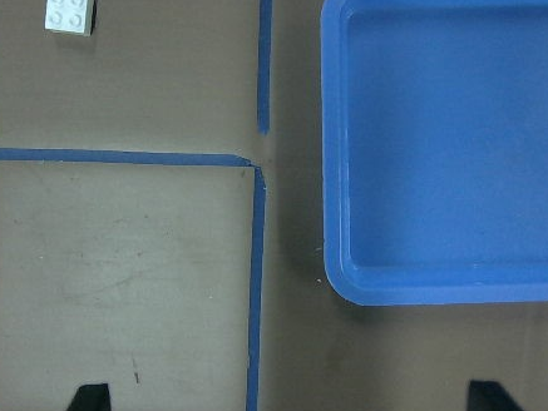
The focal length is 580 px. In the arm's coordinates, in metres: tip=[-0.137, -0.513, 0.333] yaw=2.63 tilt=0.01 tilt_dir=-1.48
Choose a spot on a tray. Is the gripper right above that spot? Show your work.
Tray: at (484, 87)
Where the gripper would land: (263, 208)
Offset right in the image ≈ 0.185 m
Offset up in the image ≈ 0.102 m
Image right, in the arm's axes = (cos(yaw), sin(yaw)) = (cos(2.63), sin(2.63)) = (-0.872, 0.490)
Image up, in the arm's axes = (-sin(yaw), cos(yaw)) = (-0.490, -0.872)
Move = offset right × image right + offset up × image up = 0.185 × (-0.872, 0.490) + 0.102 × (-0.490, -0.872) = (-0.211, 0.002) m
New position = tip + move = (-0.137, -0.513) + (-0.211, 0.002) = (-0.348, -0.511) m
Length of the move = √((-0.211)² + 0.002²) = 0.211 m
Lined up (within 0.02 m)? 0.211 ≥ 0.02, so no
